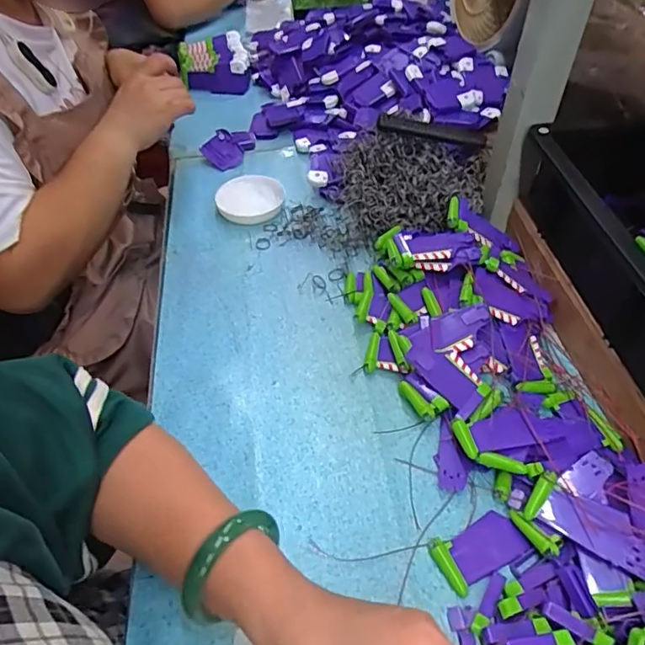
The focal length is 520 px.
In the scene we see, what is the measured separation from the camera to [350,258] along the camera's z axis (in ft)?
2.10

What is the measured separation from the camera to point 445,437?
0.47 metres

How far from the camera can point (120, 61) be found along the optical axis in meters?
0.76

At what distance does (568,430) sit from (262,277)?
14.46 inches

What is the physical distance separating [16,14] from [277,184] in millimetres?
366

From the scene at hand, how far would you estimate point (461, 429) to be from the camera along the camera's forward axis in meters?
0.45

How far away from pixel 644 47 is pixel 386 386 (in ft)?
1.71

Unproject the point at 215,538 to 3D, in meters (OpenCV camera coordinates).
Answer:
(-0.065, 0.130, 0.315)

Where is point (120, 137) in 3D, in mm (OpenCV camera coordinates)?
(-250, -229, 646)

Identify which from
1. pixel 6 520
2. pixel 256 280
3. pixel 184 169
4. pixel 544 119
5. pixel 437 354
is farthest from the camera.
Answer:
pixel 184 169

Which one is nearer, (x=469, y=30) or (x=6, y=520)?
(x=6, y=520)

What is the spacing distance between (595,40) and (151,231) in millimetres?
702

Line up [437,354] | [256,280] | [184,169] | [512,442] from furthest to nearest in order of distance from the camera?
[184,169] → [256,280] → [437,354] → [512,442]

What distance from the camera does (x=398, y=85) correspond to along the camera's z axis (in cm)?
75.9

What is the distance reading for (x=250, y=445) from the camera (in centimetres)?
47.5

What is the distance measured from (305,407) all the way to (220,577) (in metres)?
0.22

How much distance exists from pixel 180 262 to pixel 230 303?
0.10 metres

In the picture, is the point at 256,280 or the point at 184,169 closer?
the point at 256,280

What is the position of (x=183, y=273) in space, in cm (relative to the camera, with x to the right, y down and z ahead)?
(-16.9, -6.0, 63.2)

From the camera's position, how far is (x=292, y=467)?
1.504 feet

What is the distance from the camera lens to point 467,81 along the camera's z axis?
2.399 ft

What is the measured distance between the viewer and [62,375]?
1.227ft

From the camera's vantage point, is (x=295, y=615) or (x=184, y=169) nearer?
(x=295, y=615)
